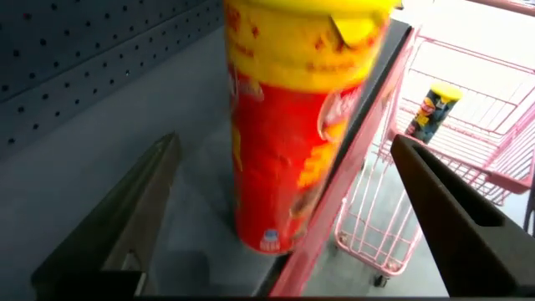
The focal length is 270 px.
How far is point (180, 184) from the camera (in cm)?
26.9
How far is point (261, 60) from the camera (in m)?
0.11
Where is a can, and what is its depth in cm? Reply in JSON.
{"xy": [433, 113], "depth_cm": 63.0}
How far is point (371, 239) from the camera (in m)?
1.21
